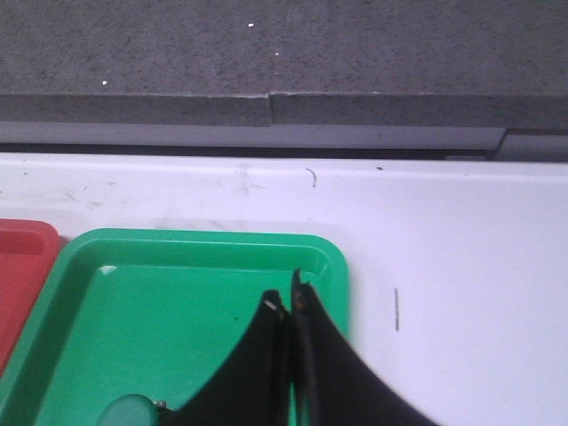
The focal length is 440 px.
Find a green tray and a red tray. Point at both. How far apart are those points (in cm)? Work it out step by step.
Green tray: pixel (140, 311), depth ≈ 38.7 cm
Red tray: pixel (28, 241), depth ≈ 42.2 cm
Offset in the image plane ≈ 13.1 cm
Depth offset = 42.2 − 38.7 = 3.5 cm
Distance = √(offset in the image plane² + depth offset²) = √(13.1² + 3.5²) = 13.6 cm
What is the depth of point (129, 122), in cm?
45.5
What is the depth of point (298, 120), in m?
0.424
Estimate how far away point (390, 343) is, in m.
0.354
